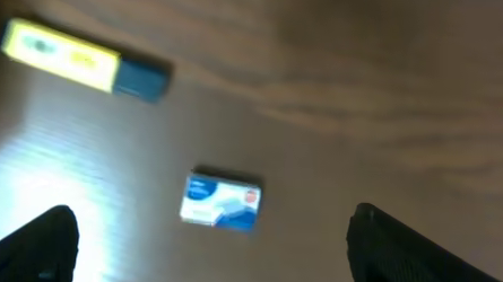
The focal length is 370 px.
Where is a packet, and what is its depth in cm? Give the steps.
Location: (219, 202)
Endpoints: (184, 195), (258, 210)
Apparent size = sqrt((258 - 184)**2 + (210 - 195)**2) = 76 px
Actual size ~ 5.3 cm
Depth = focal length * actual size / apparent size = 370 * 5.3 / 76 = 25.8 cm
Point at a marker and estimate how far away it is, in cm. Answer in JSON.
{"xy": [81, 59], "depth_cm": 24.4}
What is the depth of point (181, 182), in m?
0.270
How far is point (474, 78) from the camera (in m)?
0.274
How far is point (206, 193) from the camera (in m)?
0.255
